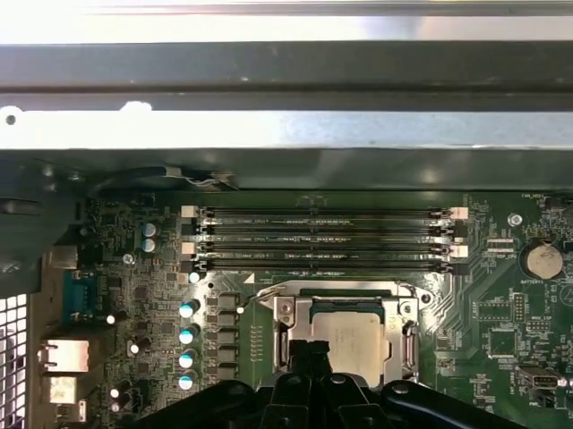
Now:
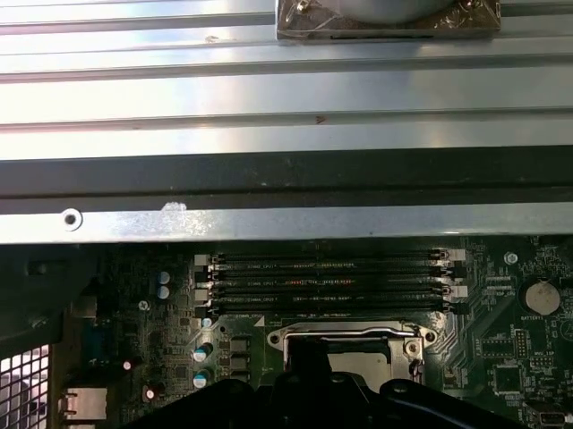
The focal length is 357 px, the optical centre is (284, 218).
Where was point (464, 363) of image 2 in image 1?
[459, 325]
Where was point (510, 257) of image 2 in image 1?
[514, 219]
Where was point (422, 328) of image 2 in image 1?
[418, 289]
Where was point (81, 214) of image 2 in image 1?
[24, 113]
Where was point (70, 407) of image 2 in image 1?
[50, 359]
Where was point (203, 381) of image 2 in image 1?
[190, 337]
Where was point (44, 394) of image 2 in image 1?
[22, 344]
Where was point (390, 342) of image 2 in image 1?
[384, 303]
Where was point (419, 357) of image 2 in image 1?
[413, 318]
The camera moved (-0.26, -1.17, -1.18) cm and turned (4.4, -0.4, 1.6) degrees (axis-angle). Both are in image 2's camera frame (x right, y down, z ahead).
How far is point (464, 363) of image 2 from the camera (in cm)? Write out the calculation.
Match in image 1: (459, 325)
Lens distortion: small
Without the rotation = (459, 325) rotated by (-4.4, 0.4, -1.6) degrees = (470, 351)
Shift in y = 351 - 363 = -12 px
Pixels from centre = 351 - 218 = 133 px
Depth = (focal length × move down - pixels from centre × move ahead) / shift = (357 × (-1.17) - 133 × (-1.18)) / (-12) = (-417.69 - (-156.94)) / (-12) = -260.75 / (-12) = 21.7 cm
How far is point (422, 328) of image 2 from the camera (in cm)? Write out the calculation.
Match in image 1: (418, 289)
Lens distortion: small
Without the rotation = (418, 289) rotated by (-4.4, 0.4, -1.6) degrees = (426, 314)
Shift in y = 314 - 328 = -14 px
Pixels from centre = 314 - 218 = 96 px
Depth = (focal length × move down - pixels from centre × move ahead) / shift = (357 × (-1.17) - 96 × (-1.18)) / (-14) = (-417.69 - (-113.28)) / (-14) = -304.41 / (-14) = 21.7 cm
